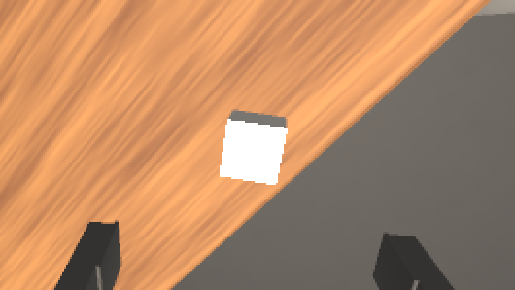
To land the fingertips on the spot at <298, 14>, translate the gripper 0.025m right, 0.046m up and 0.109m forward.
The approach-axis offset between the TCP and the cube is 0.081m.
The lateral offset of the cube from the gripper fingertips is 0.007m right.
